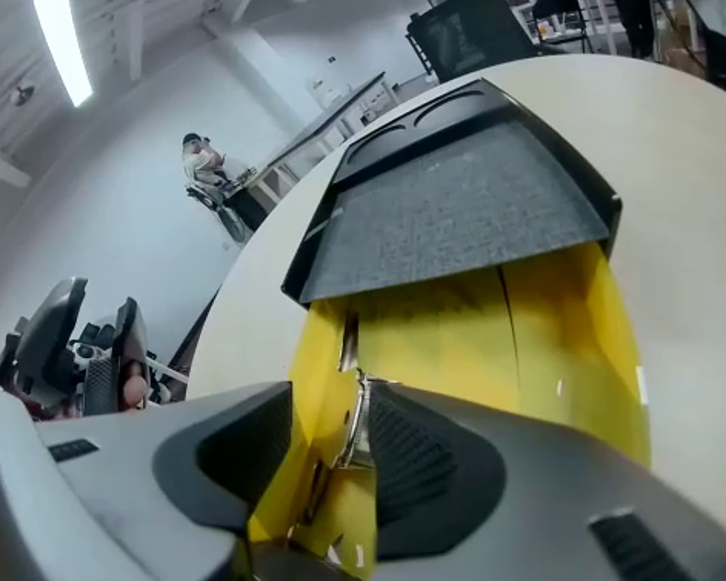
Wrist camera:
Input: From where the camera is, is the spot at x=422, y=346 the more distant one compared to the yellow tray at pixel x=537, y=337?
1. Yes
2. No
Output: 1.
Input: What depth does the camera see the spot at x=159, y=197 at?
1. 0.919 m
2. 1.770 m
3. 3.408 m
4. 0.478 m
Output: 2.
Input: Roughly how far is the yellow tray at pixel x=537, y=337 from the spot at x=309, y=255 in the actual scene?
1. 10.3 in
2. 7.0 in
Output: 2.
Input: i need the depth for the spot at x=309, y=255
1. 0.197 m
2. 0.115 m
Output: 1.
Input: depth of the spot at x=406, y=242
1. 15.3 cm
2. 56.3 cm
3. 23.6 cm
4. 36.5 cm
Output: 1.
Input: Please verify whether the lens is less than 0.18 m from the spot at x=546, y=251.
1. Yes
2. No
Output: 1.
